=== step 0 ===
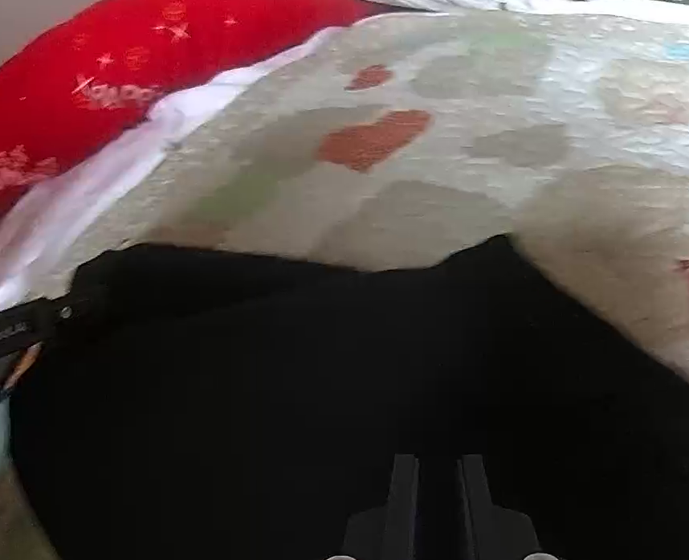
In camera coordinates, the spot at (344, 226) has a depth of thirty centimetres.
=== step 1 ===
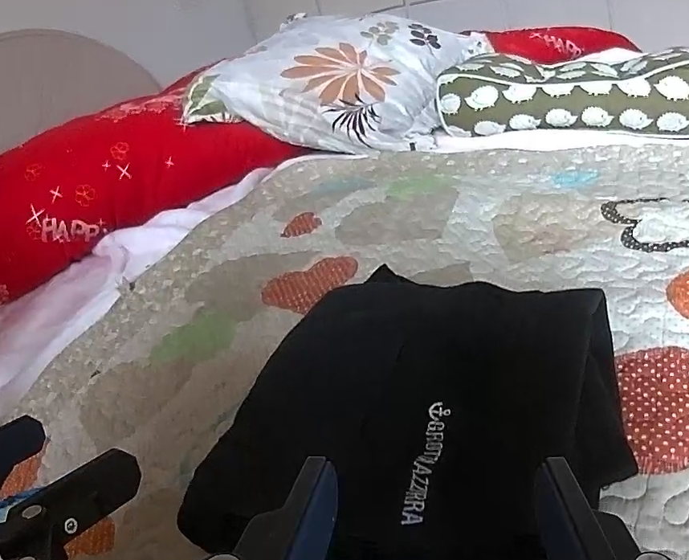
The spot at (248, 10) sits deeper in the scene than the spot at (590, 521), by two hundred twenty-eight centimetres.
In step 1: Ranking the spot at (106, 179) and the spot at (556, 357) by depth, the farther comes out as the spot at (106, 179).
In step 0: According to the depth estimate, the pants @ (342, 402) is eighteen centimetres from the camera.
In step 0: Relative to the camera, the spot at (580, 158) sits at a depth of twenty-six centimetres.
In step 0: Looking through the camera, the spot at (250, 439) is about eighteen centimetres away.
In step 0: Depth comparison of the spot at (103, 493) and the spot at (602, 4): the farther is the spot at (602, 4).
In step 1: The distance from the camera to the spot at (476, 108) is sixty-five centimetres.
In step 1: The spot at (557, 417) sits nineteen centimetres from the camera.
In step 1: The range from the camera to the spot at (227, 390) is thirty-five centimetres.
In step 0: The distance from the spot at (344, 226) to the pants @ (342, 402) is fourteen centimetres.
